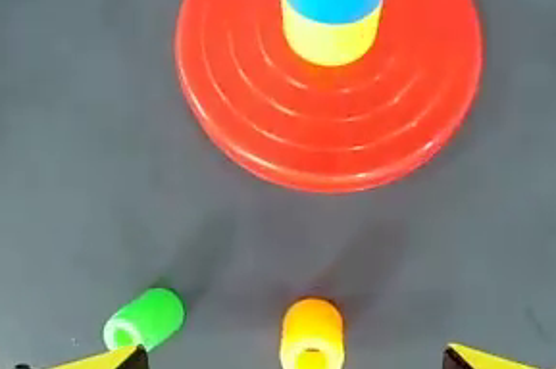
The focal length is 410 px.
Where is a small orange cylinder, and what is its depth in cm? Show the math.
Pixel: (314, 333)
Edge pixels: (281, 343), (343, 343)
Size in pixels = 343 - 281 = 62 px
Real size ≈ 2.7 cm
Distance = focal length · real size / size in pixels = 410 · 2.7 / 62 = 17.9 cm
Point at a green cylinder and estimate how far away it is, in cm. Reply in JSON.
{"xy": [151, 318], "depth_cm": 18.9}
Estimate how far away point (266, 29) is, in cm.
19.5
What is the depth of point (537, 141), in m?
0.214
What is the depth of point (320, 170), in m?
0.197
